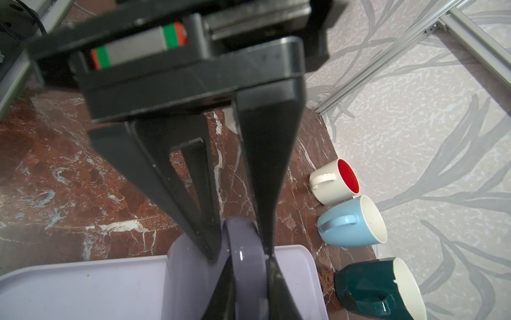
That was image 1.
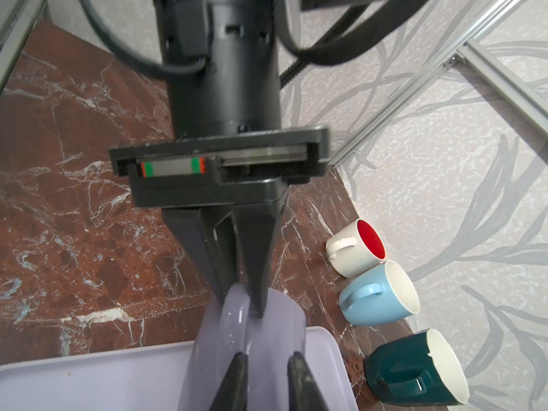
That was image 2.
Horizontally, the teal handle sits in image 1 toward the right.
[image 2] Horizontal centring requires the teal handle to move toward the left.
